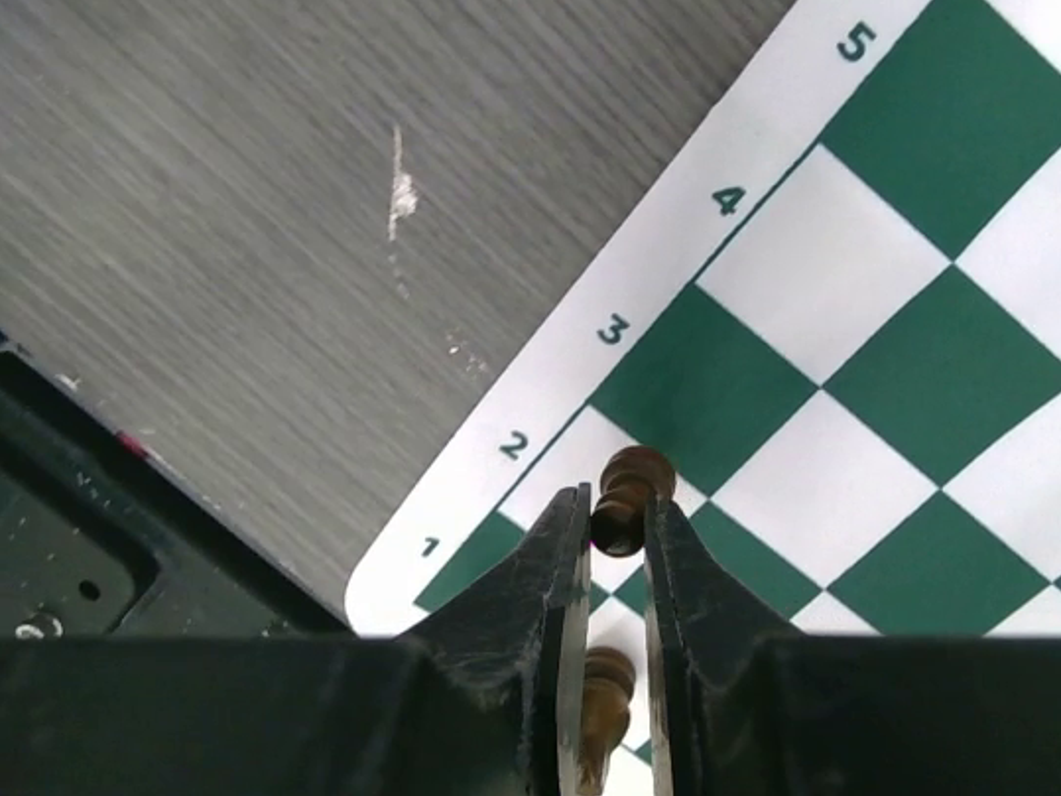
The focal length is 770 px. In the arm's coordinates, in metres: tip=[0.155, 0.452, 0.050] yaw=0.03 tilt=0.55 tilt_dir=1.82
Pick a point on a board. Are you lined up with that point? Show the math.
Board: at (945, 391)
Going straight down, the gripper lands at: (620, 501)
Gap right in the picture ≈ 0.067 m
Gap up in the picture ≈ 0.019 m
Picture right, in the arm's axes = (cos(yaw), sin(yaw)) = (cos(0.03), sin(0.03)) = (1.000, 0.030)
Picture up, in the arm's axes = (-sin(yaw), cos(yaw)) = (-0.030, 1.000)
Move = gap right · picture right + gap up · picture up = 0.067 · (1.000, 0.030) + 0.019 · (-0.030, 1.000) = (0.066, 0.021) m
New position = tip + move = (0.155, 0.452) + (0.066, 0.021) = (0.221, 0.473) m
Distance to move = √(0.066² + 0.021²) = 0.069 m
Lined up (within 0.02 m)? 0.069 ≥ 0.02, so no
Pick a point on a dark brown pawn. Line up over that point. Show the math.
Dark brown pawn: at (638, 471)
Going straight down, the gripper lands at: (620, 501)
Gap right in the picture ≈ 0.002 m
Gap up in the picture ≈ 0.002 m
Picture right, in the arm's axes = (cos(yaw), sin(yaw)) = (cos(0.03), sin(0.03)) = (1.000, 0.030)
Picture up, in the arm's axes = (-sin(yaw), cos(yaw)) = (-0.030, 1.000)
Move = gap right · picture right + gap up · picture up = 0.002 · (1.000, 0.030) + 0.002 · (-0.030, 1.000) = (0.002, 0.002) m
New position = tip + move = (0.155, 0.452) + (0.002, 0.002) = (0.157, 0.454) m
Distance to move = √(0.002² + 0.002²) = 0.003 m
Lined up already (within 0.02 m)? 0.003 < 0.02, so yes
